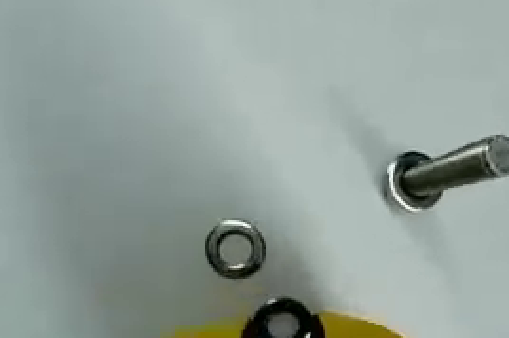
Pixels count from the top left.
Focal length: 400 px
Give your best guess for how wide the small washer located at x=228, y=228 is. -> 19 mm
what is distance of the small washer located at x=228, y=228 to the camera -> 127 mm
